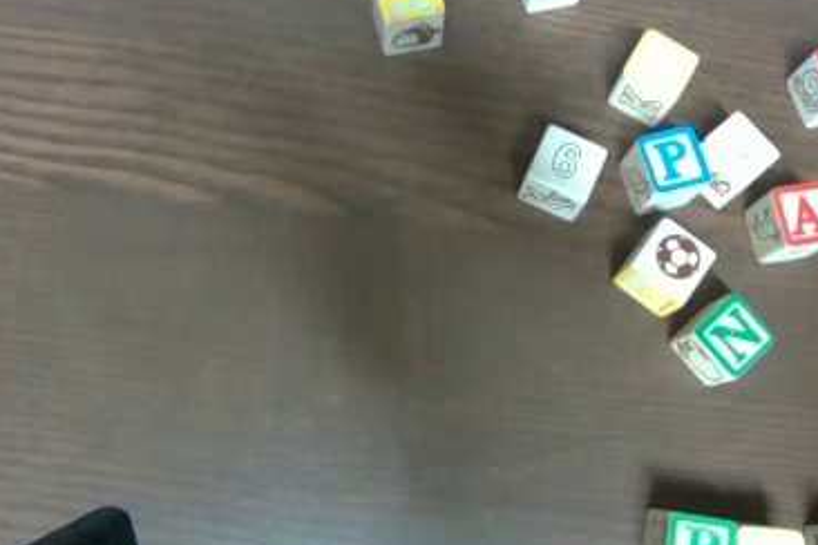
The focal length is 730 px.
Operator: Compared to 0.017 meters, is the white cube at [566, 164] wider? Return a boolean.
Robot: true
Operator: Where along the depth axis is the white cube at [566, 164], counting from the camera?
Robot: around 0.331 meters
